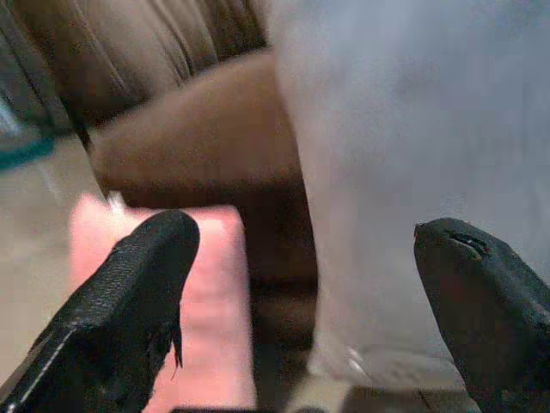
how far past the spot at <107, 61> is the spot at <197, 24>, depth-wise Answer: 0.186 m.
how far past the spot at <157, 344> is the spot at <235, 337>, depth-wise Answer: 0.279 m.
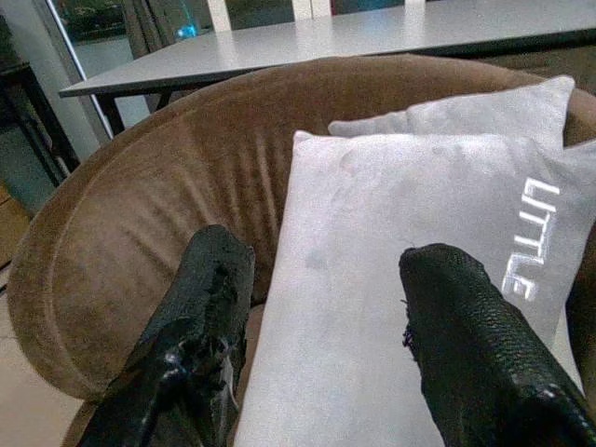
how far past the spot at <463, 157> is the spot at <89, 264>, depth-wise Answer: 0.181 m.
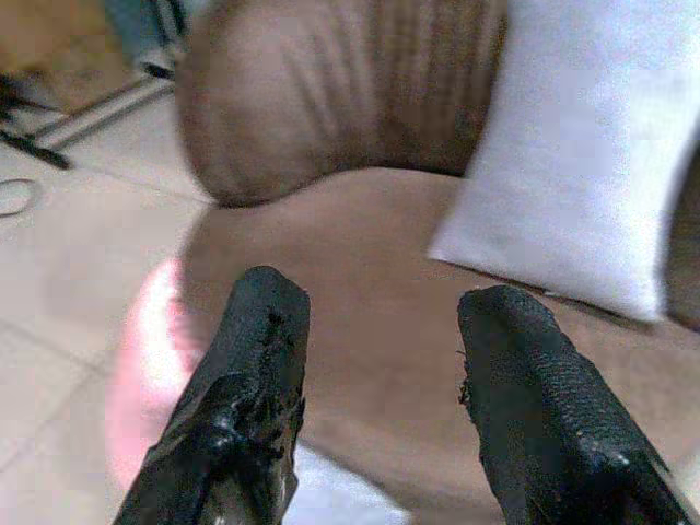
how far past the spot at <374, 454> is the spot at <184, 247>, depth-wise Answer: 0.243 m.
